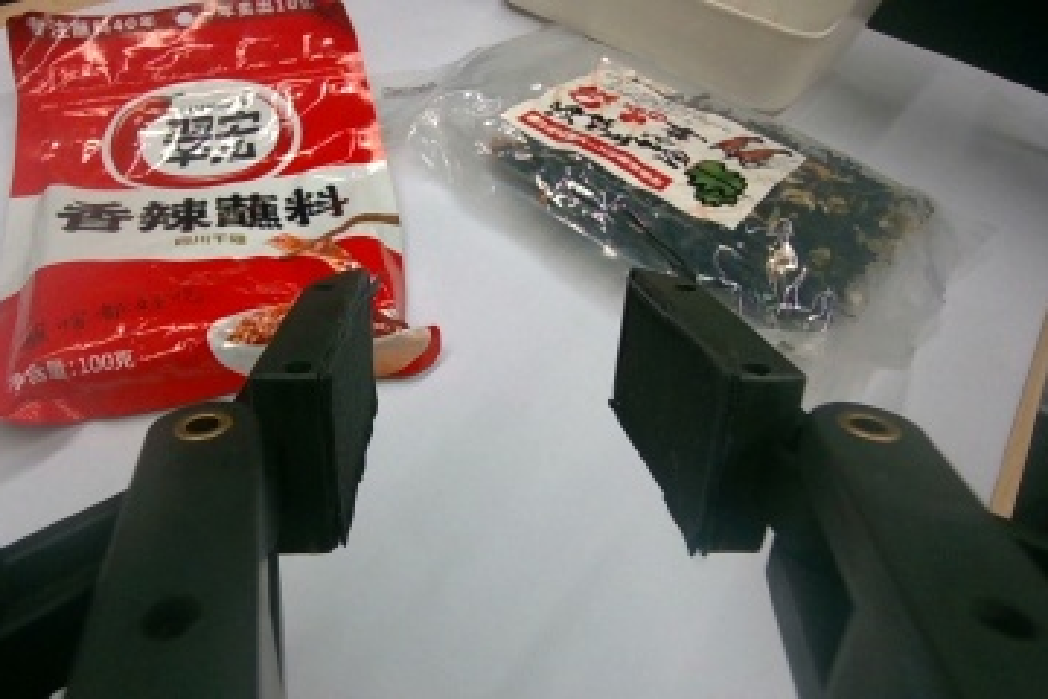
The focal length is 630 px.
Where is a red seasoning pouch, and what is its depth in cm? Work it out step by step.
Location: (202, 184)
Opposite edges: (8, 221), (394, 199)
Span in pixels = sqrt((394 - 8)^2 + (221 - 199)^2) = 387 px
Actual span ≈ 15.4 cm
Depth = focal length * actual span / span in pixels = 630 * 15.4 / 387 = 25.1 cm
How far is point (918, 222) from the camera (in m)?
0.301
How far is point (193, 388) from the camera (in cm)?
20.5
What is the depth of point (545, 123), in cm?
30.3
